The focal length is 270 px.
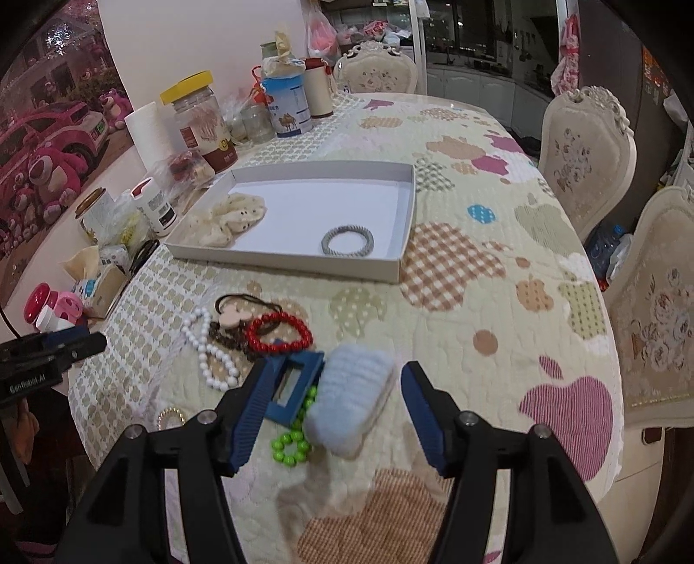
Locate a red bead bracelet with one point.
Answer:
(279, 332)

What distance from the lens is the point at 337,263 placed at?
0.853 feet

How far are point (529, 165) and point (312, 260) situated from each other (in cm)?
49.2

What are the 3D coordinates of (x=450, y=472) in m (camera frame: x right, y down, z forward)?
(0.035, 0.052, 0.061)

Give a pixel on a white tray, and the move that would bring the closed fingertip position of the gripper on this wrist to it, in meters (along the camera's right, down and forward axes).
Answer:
(286, 260), offset (-0.052, -0.075, 0.149)

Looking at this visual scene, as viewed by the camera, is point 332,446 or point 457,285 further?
point 457,285

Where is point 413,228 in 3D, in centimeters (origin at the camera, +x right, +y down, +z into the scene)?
(9.7, -8.3, 30.8)

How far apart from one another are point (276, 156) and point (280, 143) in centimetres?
8.3

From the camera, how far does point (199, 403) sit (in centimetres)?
22.0

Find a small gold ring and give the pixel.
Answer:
[171,416]

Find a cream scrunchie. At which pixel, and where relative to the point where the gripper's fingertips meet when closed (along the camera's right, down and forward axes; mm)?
(225,219), offset (-149, -142, 200)

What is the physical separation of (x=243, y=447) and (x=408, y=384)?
0.070m

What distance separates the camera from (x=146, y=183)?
340mm

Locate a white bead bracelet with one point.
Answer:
(212, 351)

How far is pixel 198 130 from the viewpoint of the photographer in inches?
17.39

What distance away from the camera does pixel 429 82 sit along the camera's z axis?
2.185 metres

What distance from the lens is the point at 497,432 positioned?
0.068m

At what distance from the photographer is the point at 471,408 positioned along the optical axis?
0.596 feet

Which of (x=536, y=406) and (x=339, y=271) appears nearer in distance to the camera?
(x=536, y=406)

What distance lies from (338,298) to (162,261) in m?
0.299

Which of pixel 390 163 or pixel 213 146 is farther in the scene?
pixel 213 146

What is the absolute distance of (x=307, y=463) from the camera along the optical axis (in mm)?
178

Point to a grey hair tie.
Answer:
(347, 240)
